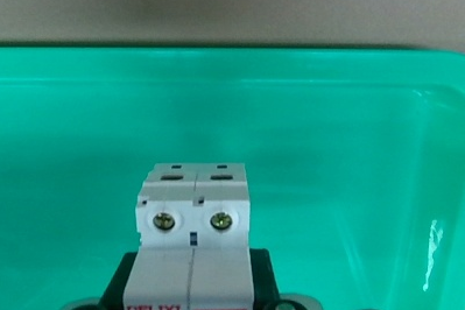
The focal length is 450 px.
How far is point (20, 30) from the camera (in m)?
0.210
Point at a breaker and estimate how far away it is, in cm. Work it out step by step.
Position in the image: (190, 283)
Edges: (129, 275), (251, 275)
Size in pixels = 251 - 129 = 122 px
Physical size ≈ 3.6 cm
Distance = focal length · physical size / size in pixels = 450 · 3.6 / 122 = 13.3 cm
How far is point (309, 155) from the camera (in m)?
0.230
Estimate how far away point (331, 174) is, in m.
0.234
